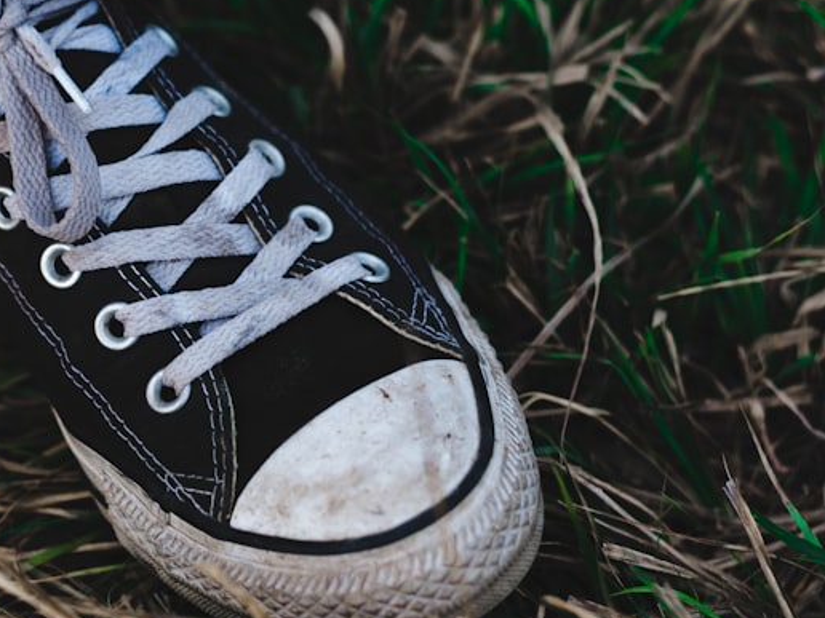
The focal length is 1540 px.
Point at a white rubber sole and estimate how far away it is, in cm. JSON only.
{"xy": [358, 577], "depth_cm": 37.5}
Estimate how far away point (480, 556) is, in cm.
37.5
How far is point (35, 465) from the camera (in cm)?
45.6
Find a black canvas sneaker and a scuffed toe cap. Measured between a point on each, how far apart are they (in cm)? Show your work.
Black canvas sneaker: pixel (200, 296), depth ≈ 40.2 cm
Scuffed toe cap: pixel (370, 460), depth ≈ 38.1 cm
Difference across the image ≈ 5.8 cm
Depth difference = 40.2 − 38.1 = 2.1 cm
Total distance = √(difference across the image² + depth difference²) = √(5.8² + 2.1²) = 6.2 cm
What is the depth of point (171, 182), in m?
0.416
